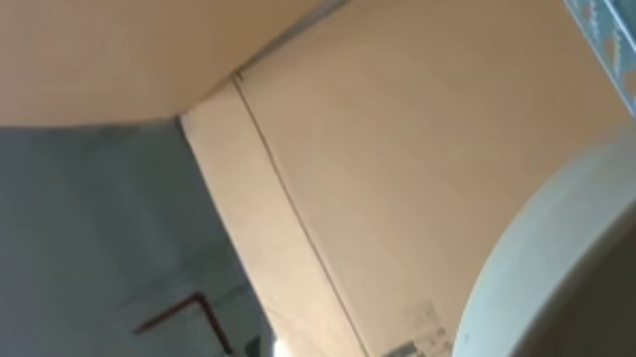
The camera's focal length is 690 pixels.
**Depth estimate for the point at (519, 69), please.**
1100 mm

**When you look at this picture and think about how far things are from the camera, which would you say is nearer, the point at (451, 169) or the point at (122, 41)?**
the point at (122, 41)

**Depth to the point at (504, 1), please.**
1098 mm

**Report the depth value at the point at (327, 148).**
1232 mm

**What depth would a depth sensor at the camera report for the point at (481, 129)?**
1130 mm

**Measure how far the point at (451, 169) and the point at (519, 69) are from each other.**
202 mm

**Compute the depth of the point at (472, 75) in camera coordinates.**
1128 mm

